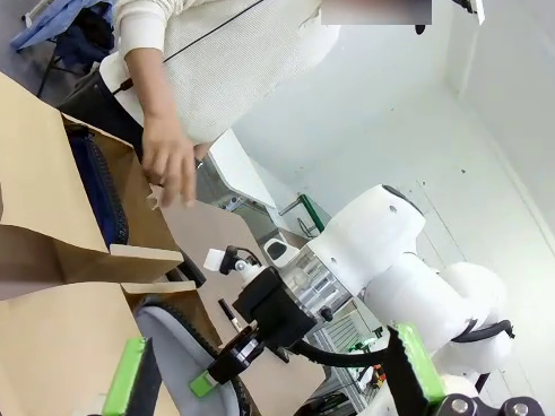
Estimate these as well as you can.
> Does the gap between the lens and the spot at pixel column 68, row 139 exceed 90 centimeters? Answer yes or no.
no
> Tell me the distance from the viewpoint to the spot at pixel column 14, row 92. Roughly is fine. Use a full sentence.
The estimated depth of the spot at pixel column 14, row 92 from the camera is 39 centimeters.
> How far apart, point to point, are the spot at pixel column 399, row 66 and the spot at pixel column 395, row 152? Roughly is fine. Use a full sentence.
The estimated distance from the spot at pixel column 395, row 152 to the spot at pixel column 399, row 66 is 77 centimeters.
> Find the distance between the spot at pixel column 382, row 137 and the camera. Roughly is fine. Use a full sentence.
The spot at pixel column 382, row 137 appears at a camera distance of 354 centimeters.
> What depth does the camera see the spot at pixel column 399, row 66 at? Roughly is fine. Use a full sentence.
The camera is separated from the spot at pixel column 399, row 66 by 304 centimeters.
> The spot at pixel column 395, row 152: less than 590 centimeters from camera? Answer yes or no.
yes
